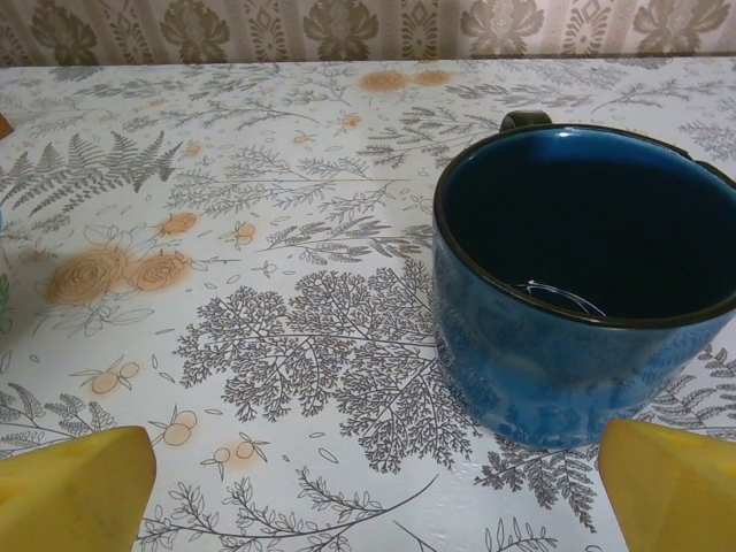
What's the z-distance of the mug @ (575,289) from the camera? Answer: The depth of the mug @ (575,289) is 19.9 centimetres.
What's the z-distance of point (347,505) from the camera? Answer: Point (347,505) lies at roughly 16.0 centimetres from the camera.
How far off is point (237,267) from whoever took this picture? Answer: Seen from the camera, point (237,267) lies at a depth of 24.4 centimetres.
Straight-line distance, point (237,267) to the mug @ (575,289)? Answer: Point (237,267) and the mug @ (575,289) are 17.0 centimetres apart.
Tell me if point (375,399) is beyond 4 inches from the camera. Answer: yes
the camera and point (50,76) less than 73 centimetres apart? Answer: yes
